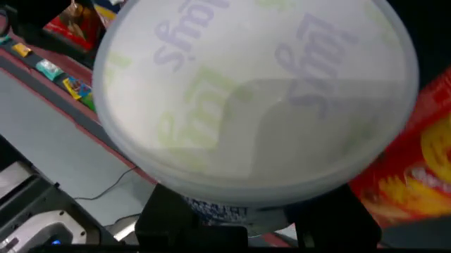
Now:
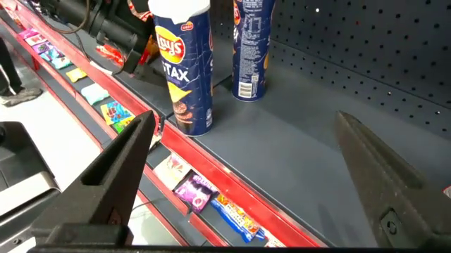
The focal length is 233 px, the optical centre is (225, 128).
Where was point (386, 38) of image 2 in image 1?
out of view
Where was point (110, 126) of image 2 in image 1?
[79, 100]
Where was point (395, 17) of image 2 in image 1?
out of view
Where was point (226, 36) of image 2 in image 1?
out of view
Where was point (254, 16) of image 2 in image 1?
out of view
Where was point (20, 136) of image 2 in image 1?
out of view
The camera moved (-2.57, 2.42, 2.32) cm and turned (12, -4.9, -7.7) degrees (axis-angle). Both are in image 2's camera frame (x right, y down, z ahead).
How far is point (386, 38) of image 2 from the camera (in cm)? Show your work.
Same point in image 1: out of view, so can't triangulate
Estimated depth ≈ 36.9 cm
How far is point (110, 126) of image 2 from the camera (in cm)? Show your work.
Same point in image 1: (79, 100)
Lens distortion: small
Without the rotation = (79, 100) rotated by (-12, 4.9, 7.7) degrees = (108, 132)
Shift in y = 132 - 126 = 6 px, too small to triangulate
Estimated depth ≈ 91.6 cm
